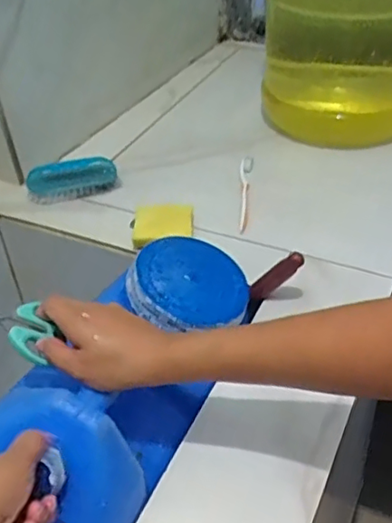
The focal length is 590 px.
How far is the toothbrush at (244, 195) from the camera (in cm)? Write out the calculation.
Edge pixels: (248, 156), (240, 234)
Physical size parallel to the image plane ≈ 10.9 cm
Size in the image = √((248 - 240)² + (234 - 156)²) = 78 px
Distance = focal length · physical size / size in the image = 590 · 10.9 / 78 = 82.4 cm
